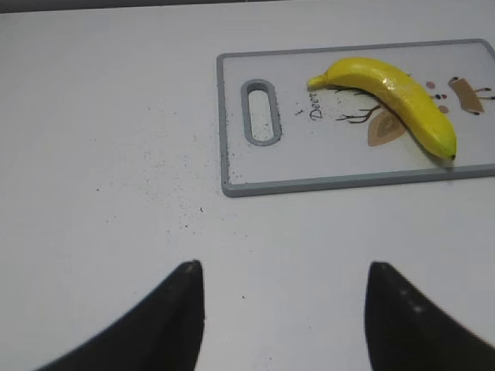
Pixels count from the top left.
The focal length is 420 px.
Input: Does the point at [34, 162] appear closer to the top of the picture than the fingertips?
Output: Yes.
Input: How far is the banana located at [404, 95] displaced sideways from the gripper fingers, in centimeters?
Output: 13.3cm right.
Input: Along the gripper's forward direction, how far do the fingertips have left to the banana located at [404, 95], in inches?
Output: Still 14.2in.
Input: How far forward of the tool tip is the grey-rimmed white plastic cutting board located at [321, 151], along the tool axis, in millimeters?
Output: Close to 335mm.
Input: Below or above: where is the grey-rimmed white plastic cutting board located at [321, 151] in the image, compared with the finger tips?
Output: The grey-rimmed white plastic cutting board located at [321, 151] appears above the finger tips in the image.
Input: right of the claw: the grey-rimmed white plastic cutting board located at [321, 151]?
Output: yes
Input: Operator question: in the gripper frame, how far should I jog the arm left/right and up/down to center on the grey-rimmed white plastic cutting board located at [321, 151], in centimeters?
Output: It's 4.4cm right and 5.6cm down.
